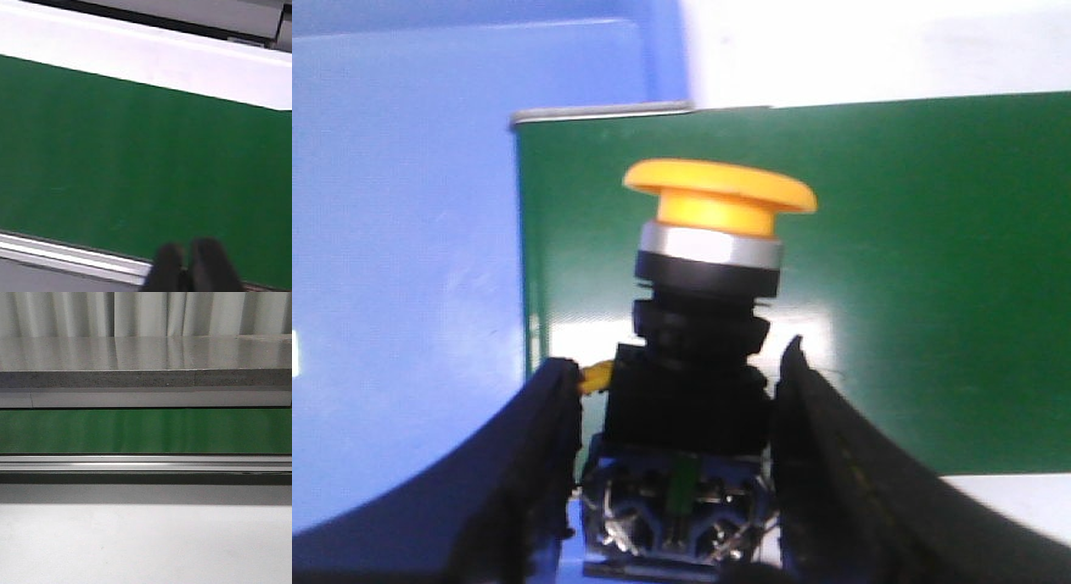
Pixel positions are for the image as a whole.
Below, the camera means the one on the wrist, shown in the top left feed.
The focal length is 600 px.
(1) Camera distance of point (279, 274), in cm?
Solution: 31.7 cm.
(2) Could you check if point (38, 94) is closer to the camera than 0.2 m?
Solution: Nope.
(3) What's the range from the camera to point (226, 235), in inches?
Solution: 13.1 in.
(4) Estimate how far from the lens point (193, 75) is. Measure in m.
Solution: 0.547 m.
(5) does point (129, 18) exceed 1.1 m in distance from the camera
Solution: Nope.
